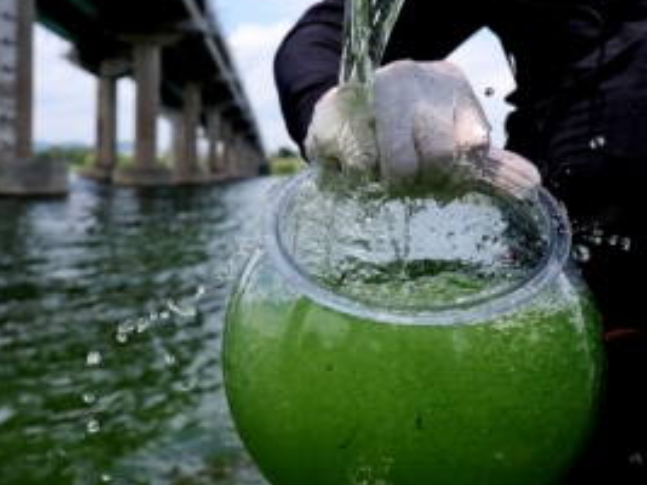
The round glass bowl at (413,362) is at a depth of 53.5 cm.
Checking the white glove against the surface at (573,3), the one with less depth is the white glove.
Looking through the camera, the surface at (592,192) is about 69.1 cm away.
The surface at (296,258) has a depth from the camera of 58.0 cm.
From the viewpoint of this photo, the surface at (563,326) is 56.8 cm away.
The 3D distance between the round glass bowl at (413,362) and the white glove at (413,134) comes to 11.9 cm.
